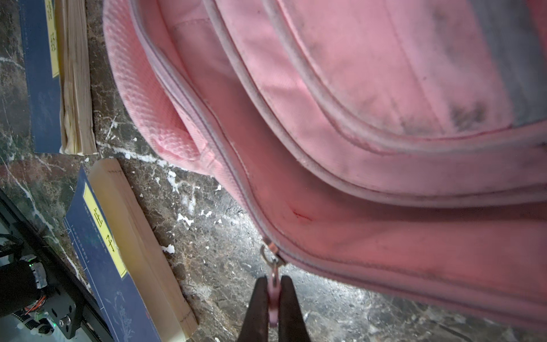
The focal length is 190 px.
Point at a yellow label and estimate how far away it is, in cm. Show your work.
Pixel: (88, 196)
Edge pixels: (84, 189), (125, 274)
Size in pixels = √((125 − 84)² + (274 − 189)²) = 94 px
True size ≈ 9.3 cm
Distance = focal length × true size ÷ size in pixels = 190 × 9.3 ÷ 94 = 18.8 cm
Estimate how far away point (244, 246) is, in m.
0.158
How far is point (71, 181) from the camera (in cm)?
25.1
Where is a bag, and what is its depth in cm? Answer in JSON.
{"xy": [420, 70], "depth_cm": 6.9}
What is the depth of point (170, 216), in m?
0.187
